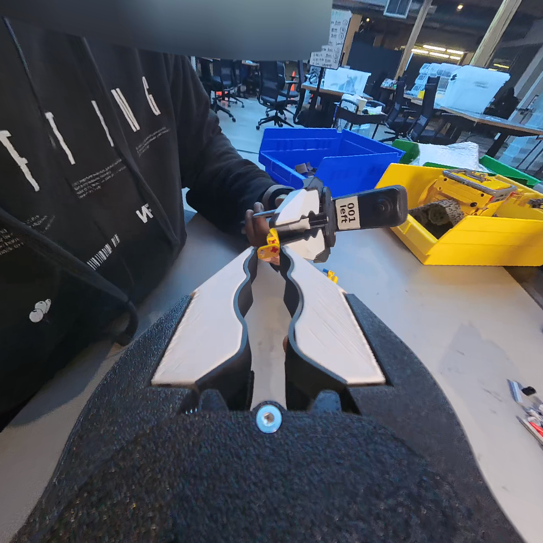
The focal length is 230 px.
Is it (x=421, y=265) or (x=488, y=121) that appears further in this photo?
(x=488, y=121)

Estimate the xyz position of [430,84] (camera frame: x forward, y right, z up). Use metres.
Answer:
(2.600, 1.819, 2.138)

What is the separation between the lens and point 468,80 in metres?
2.955

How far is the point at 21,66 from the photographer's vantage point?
5.14 inches

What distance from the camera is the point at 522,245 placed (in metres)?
0.383

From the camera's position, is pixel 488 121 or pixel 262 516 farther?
pixel 488 121

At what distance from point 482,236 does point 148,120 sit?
0.480 m

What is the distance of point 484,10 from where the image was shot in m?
4.553

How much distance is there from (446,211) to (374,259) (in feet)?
0.495

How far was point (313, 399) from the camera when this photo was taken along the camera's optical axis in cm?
7.4

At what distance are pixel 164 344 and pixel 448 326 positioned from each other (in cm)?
35.2

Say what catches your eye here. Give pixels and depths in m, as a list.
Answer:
- yellow bin [470,243]: 0.363 m
- grey table [411,308]: 0.313 m

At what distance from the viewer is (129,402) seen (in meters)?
0.058

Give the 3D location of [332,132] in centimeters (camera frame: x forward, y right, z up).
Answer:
(65.7, 17.5, 40.1)

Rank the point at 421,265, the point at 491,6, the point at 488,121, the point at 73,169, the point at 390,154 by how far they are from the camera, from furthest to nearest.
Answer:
the point at 491,6
the point at 488,121
the point at 390,154
the point at 421,265
the point at 73,169

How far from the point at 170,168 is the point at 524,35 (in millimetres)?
7959

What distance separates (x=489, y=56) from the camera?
3.696 m

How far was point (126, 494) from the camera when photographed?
41 mm
